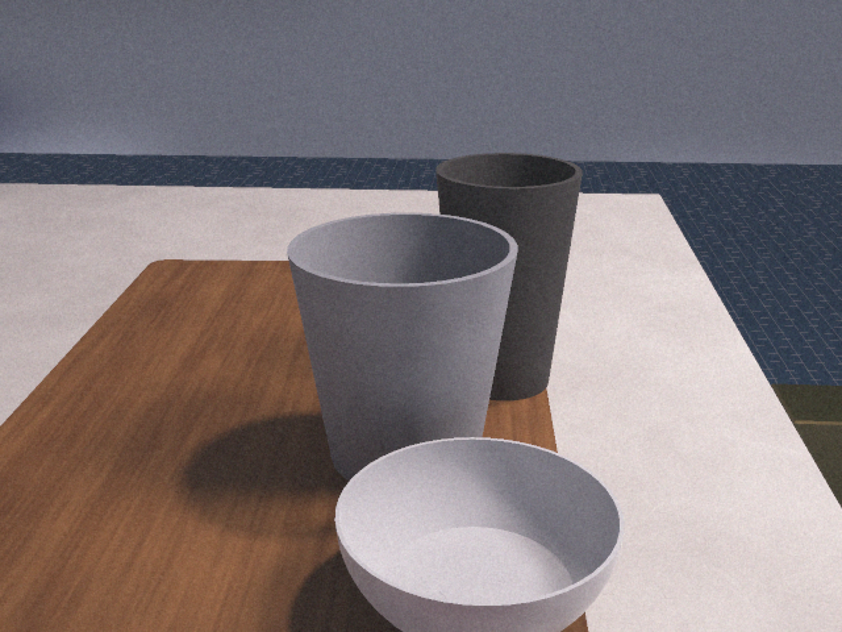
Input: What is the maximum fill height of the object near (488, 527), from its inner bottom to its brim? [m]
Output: approximately 0.030m
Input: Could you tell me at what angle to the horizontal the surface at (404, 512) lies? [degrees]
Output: approximately 58°
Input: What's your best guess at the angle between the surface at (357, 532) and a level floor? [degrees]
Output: approximately 66°
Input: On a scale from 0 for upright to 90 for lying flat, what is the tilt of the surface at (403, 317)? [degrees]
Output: approximately 8°
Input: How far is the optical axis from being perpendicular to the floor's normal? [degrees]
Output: approximately 23°
